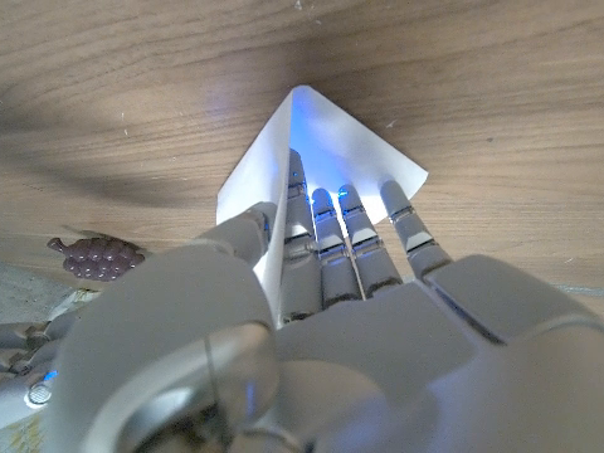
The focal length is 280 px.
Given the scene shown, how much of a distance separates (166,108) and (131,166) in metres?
0.098

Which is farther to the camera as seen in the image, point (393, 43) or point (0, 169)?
point (0, 169)

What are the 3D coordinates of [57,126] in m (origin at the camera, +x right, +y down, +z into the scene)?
(-0.195, -0.073, 0.241)

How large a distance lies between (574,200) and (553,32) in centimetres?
11.8

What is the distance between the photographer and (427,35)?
0.396 ft

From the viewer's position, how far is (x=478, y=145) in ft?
0.520

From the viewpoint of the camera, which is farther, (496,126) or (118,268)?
(118,268)

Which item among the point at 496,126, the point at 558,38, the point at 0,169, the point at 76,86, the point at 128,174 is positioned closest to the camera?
the point at 558,38

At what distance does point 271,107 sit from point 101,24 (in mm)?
93

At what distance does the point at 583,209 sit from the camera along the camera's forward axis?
0.180m

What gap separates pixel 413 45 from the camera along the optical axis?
12.5 cm

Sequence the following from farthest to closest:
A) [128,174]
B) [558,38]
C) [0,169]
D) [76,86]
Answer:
[0,169] > [128,174] > [76,86] > [558,38]

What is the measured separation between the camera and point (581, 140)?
141mm

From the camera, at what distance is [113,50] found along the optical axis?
168 millimetres

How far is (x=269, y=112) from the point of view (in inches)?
6.92

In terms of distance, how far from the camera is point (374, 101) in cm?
15.3

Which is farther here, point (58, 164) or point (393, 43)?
point (58, 164)

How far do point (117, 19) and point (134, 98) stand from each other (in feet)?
0.164

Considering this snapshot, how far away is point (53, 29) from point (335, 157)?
169 mm

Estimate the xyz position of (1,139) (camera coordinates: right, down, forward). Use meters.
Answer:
(-0.273, -0.073, 0.278)

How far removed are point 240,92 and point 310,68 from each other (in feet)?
0.151

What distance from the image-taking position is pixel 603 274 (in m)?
0.236

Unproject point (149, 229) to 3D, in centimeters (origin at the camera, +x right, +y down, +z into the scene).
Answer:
(-19.8, 0.4, 38.2)
